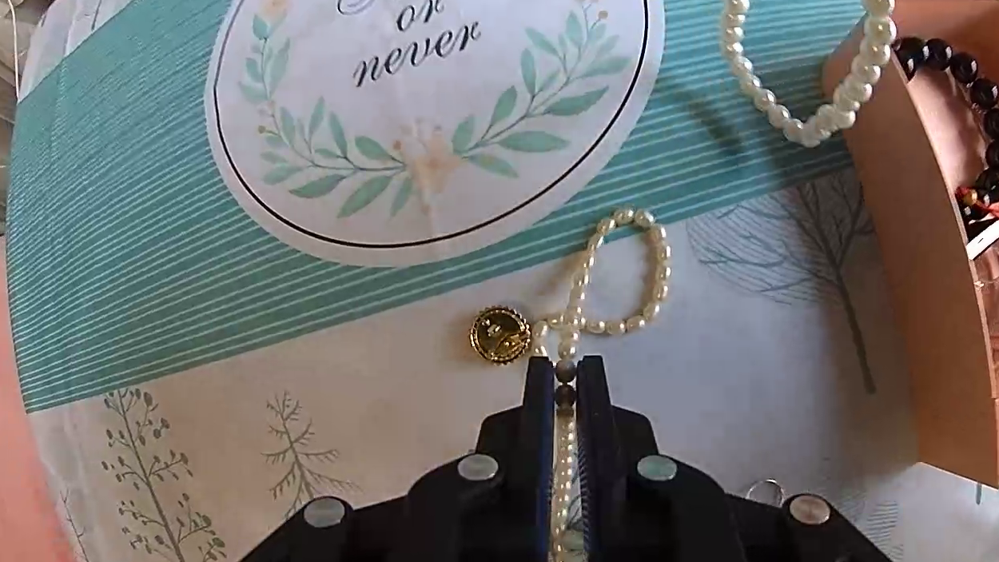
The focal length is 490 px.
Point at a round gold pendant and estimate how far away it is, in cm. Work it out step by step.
Pixel: (500, 336)
Edges: (483, 358), (517, 313)
Apparent size = sqrt((517 - 483)^2 + (358 - 313)^2) = 56 px
Actual size ≈ 1.9 cm
Distance = focal length * actual size / apparent size = 490 * 1.9 / 56 = 16.6 cm
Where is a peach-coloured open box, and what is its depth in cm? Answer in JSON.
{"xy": [926, 284], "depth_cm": 13.8}
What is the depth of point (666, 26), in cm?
17.5
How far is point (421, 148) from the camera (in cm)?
17.1
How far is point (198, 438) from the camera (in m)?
0.158
